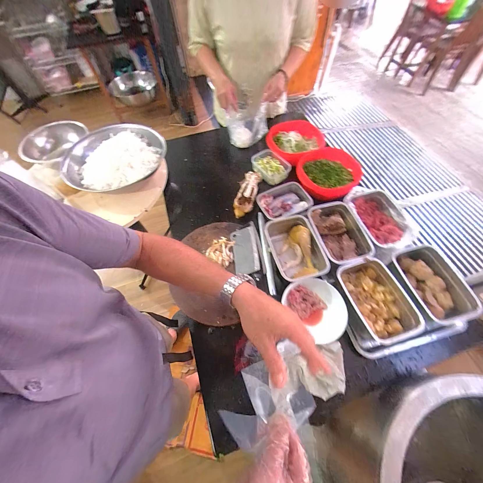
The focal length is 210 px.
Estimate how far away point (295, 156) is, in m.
0.91
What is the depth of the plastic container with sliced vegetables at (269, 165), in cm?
89.3
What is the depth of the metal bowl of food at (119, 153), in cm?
80.9
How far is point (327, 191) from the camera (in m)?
0.81
